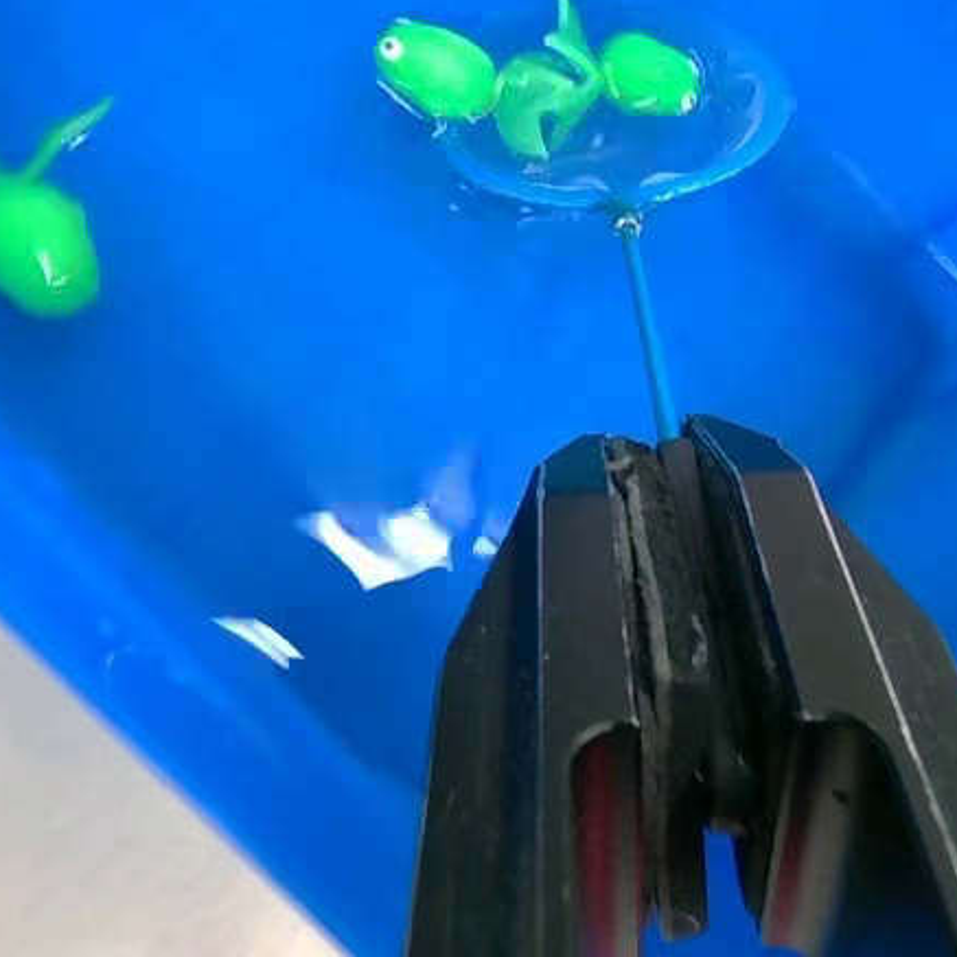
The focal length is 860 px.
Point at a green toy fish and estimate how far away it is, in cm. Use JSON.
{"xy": [434, 68], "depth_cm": 17.0}
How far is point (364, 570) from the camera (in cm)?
15.5
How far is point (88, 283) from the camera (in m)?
0.14
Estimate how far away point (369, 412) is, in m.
0.16
